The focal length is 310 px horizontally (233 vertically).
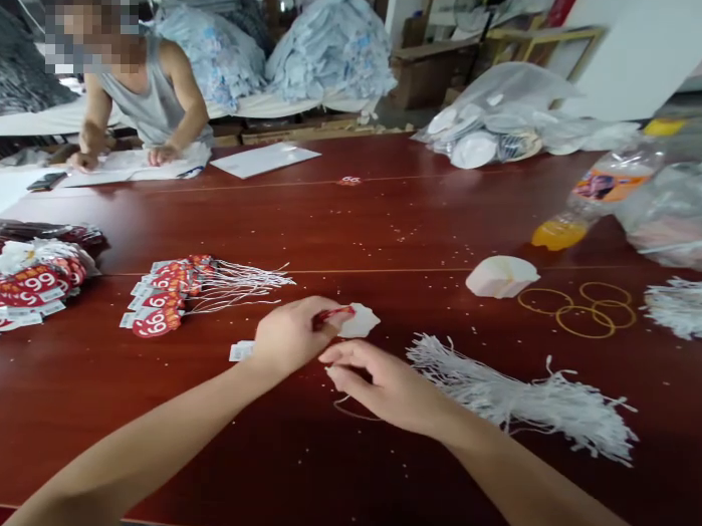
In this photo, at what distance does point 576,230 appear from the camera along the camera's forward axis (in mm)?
674

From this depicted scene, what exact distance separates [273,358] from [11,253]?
0.594 metres

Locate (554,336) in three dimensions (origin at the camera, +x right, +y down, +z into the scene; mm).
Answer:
(266, 142, 519)

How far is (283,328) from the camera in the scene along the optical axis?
0.338 metres

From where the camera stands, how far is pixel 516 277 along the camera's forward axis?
1.743 feet

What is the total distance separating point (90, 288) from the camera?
1.713 ft

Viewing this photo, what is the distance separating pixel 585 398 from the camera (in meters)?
0.424

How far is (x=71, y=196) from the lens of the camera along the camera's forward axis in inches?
35.53

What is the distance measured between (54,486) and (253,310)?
353 millimetres

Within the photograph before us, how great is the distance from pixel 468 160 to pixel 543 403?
0.810 meters

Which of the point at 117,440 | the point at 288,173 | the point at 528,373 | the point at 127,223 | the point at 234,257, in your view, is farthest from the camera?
the point at 288,173

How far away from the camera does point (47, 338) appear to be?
41.1 cm

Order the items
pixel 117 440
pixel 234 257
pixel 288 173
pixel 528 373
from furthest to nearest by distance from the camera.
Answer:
1. pixel 288 173
2. pixel 234 257
3. pixel 528 373
4. pixel 117 440

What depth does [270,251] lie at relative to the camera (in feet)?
2.080

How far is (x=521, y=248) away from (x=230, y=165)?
884 mm

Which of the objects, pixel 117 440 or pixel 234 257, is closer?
pixel 117 440

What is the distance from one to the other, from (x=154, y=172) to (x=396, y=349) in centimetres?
104.5

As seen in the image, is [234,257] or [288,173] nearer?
[234,257]

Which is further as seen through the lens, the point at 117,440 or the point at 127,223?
the point at 127,223

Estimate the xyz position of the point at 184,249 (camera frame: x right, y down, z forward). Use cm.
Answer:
(-37.3, -4.2, 64.1)

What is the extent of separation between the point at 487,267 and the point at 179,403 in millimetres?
497

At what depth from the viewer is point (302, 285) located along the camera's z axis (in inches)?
21.80

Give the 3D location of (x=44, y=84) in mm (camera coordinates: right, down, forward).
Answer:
(-2427, -1920, 2153)
